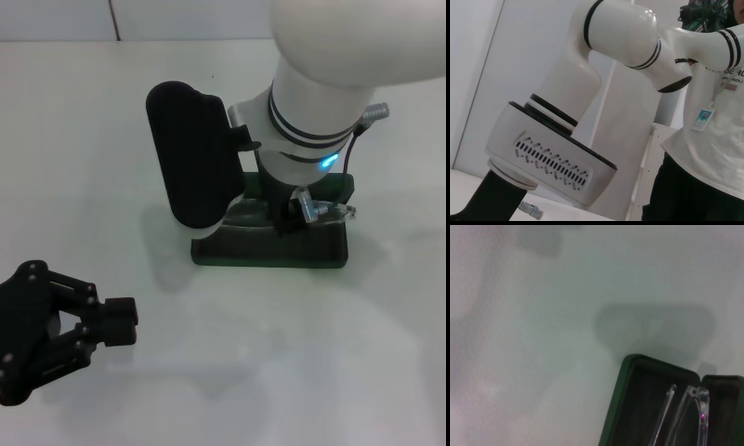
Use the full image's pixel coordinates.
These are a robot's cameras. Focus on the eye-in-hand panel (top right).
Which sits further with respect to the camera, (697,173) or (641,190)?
(641,190)

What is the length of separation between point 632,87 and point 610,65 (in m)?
1.022

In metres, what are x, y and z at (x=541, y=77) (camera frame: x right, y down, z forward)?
(-0.166, -0.108, 0.885)

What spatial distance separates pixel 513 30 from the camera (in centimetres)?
88.4

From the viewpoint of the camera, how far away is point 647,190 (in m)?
1.889

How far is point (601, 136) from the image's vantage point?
6.038 ft

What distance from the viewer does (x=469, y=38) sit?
77.5cm

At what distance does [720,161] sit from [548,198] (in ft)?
1.982

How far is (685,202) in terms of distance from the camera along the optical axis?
3.787 ft

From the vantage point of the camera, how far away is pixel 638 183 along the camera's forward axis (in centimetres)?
194.1

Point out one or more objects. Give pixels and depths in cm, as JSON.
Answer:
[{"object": "white shirt", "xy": [707, 152], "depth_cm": 102.1}]

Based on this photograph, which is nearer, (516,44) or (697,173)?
(516,44)

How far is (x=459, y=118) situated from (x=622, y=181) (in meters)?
1.311

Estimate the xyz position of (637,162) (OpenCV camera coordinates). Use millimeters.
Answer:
(307, 350, 1942)

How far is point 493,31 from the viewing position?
2.883ft

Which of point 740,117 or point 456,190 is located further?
point 740,117

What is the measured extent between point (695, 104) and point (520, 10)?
72.3 cm

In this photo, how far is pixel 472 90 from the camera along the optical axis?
86.2cm
